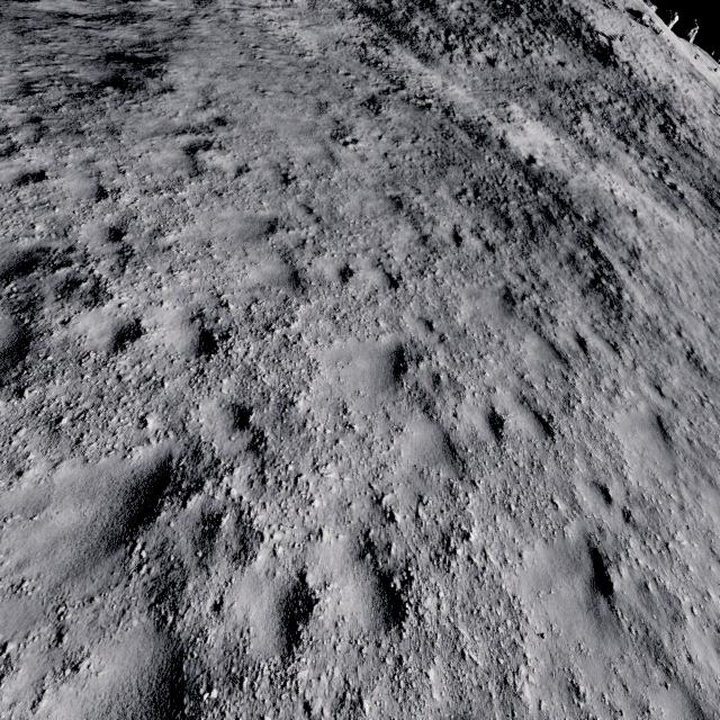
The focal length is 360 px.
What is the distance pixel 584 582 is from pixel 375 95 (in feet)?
57.2

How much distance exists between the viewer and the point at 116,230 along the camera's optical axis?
625cm

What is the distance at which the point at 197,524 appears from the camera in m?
3.83

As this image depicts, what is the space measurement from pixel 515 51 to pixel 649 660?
114ft

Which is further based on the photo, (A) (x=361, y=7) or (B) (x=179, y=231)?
(A) (x=361, y=7)

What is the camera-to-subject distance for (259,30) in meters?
15.6

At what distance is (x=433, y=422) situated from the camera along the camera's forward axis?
5.71m

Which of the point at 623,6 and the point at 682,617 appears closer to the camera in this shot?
the point at 682,617

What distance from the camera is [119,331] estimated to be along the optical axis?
5016mm

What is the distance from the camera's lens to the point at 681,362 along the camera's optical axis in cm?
951

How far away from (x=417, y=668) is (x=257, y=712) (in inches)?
61.7

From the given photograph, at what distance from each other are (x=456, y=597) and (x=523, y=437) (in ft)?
9.65

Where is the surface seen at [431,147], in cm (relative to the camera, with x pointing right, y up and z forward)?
(266, 789, 1339)

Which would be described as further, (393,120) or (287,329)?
(393,120)

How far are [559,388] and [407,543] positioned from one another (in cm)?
472

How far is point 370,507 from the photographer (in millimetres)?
4523

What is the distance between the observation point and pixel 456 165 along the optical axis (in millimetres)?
13039

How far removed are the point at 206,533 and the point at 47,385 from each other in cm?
262

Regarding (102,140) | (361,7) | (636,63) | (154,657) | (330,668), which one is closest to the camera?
(154,657)

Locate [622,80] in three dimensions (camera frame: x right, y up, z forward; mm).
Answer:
(21229, 22593, 29094)

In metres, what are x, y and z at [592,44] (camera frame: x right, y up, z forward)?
(21.05, 28.60, 32.62)

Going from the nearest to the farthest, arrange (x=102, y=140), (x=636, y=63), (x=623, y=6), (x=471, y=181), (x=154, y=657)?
(x=154, y=657) → (x=102, y=140) → (x=471, y=181) → (x=636, y=63) → (x=623, y=6)

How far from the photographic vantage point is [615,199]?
16000mm
